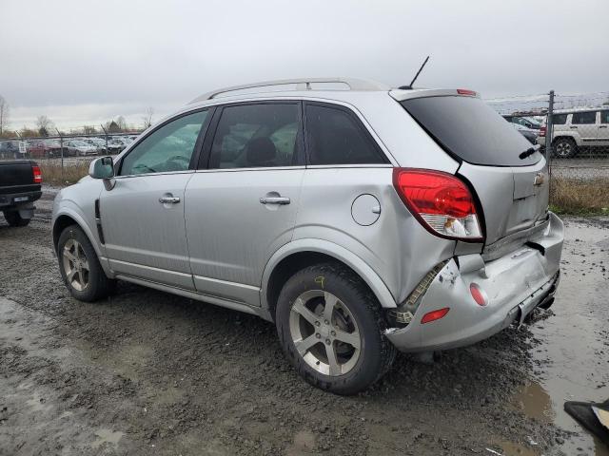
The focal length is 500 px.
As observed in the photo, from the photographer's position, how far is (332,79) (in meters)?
3.22

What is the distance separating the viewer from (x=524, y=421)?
2678 mm

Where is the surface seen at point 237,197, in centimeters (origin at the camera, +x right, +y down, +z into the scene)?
(-43, -20, 323)

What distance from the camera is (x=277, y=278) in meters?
3.17

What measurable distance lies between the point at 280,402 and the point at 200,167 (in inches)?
66.9

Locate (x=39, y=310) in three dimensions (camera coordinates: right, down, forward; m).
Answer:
(-2.41, 0.75, 4.58)

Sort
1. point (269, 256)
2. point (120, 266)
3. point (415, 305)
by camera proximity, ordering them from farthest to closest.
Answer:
point (120, 266), point (269, 256), point (415, 305)

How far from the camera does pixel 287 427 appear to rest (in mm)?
2699

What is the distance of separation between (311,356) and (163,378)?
39.1 inches

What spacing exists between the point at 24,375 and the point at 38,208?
29.8ft

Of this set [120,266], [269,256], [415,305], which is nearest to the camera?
[415,305]

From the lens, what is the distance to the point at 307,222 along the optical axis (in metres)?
2.88

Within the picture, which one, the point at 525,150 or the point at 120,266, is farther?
the point at 120,266

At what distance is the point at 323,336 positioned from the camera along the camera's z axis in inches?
117

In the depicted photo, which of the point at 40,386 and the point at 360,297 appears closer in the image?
the point at 360,297

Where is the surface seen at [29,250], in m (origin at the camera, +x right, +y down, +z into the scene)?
(-3.86, 0.31, 7.06)

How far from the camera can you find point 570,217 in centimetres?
760

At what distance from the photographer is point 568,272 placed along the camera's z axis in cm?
511

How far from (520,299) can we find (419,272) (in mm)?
684

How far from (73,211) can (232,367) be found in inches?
90.2

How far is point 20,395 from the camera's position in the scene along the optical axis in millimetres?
3109

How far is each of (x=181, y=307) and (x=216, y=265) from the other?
1293 millimetres
